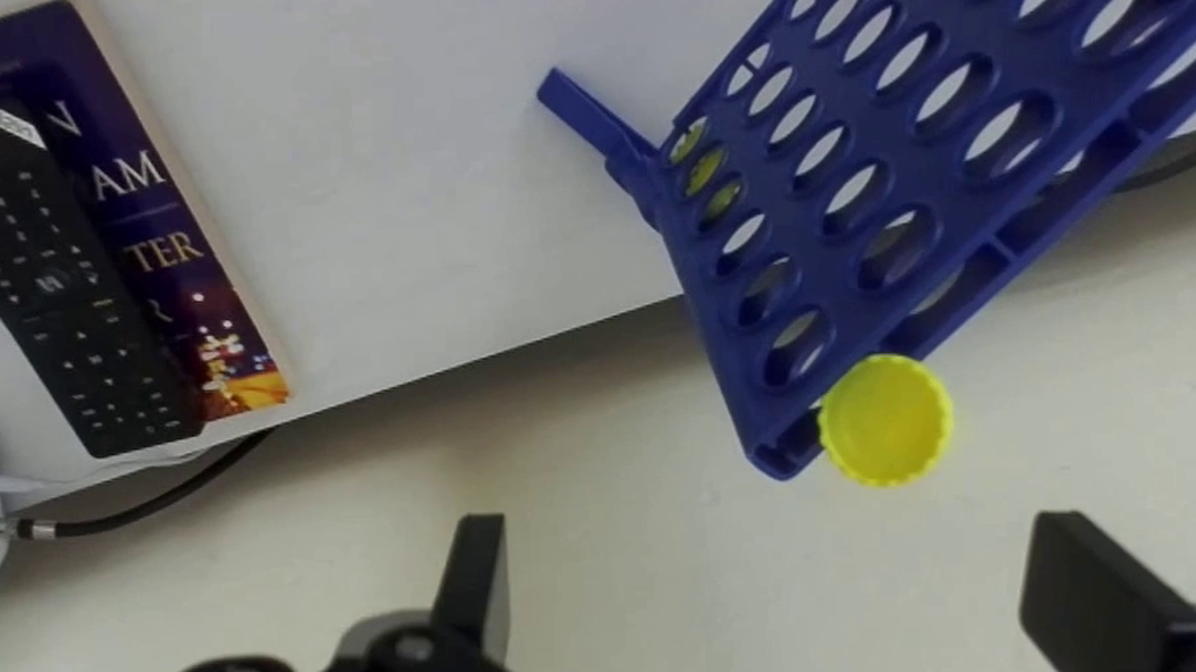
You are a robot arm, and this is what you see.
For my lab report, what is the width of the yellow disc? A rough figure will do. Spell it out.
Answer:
Three centimetres
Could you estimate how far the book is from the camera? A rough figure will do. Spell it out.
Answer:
Forty centimetres
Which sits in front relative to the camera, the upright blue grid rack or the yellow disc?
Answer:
The yellow disc
